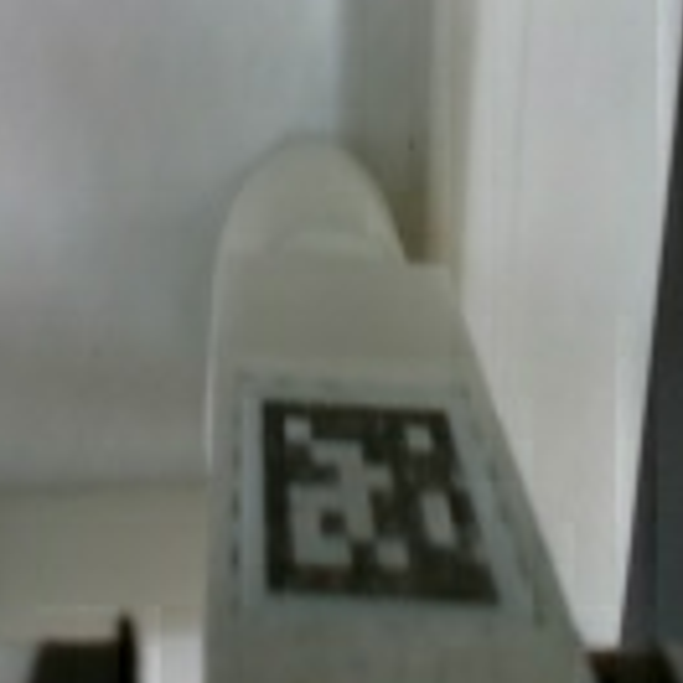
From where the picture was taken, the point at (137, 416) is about 13.7 cm away.
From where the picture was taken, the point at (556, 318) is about 11.4 cm away.
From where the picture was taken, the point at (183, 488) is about 14.0 cm away.
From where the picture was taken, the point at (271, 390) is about 8.7 cm away.
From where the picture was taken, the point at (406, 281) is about 10.4 cm away.
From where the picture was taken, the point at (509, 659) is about 6.4 cm away.
